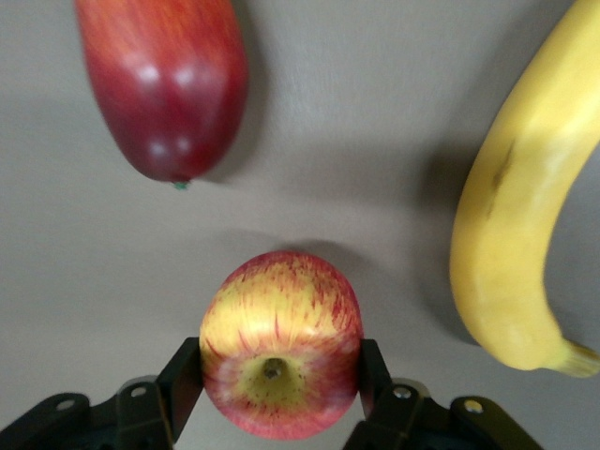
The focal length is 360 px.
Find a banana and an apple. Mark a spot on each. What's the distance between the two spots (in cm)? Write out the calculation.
Banana: at (542, 138), depth ≈ 14.1 cm
Apple: at (282, 325), depth ≈ 12.8 cm
Gap in the image plane ≈ 12.2 cm
Depth gap = 14.1 − 12.8 = 1.3 cm
Total distance = √(gap in the image plane² + depth gap²) = √(12.2² + 1.3²) = 12.3 cm
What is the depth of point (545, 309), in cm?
16.7
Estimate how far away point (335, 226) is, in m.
0.199
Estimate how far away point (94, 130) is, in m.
0.202
